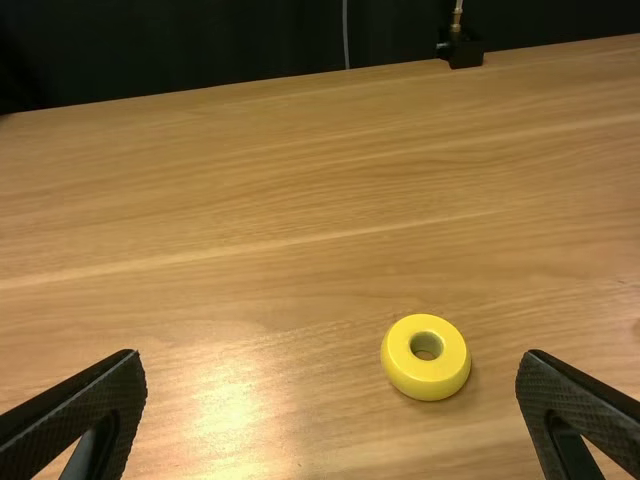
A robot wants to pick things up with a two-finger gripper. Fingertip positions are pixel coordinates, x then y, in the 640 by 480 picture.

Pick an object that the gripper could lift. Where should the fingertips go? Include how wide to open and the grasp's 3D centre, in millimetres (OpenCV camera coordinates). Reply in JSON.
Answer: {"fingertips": [[364, 349], [487, 381]], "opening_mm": 69, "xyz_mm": [56, 72, 220]}

